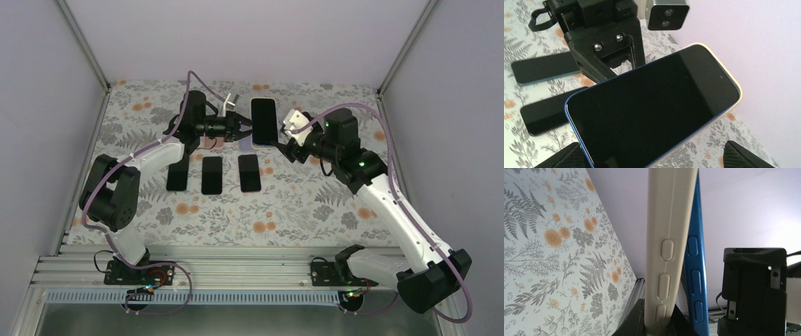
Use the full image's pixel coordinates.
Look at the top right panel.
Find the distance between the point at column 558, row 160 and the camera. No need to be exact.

7 cm

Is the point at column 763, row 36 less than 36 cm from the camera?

No

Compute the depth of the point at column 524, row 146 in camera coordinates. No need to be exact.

33 cm

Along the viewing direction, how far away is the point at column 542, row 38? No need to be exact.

49 cm

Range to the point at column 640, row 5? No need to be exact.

20 cm

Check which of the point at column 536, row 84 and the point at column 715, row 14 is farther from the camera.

The point at column 715, row 14

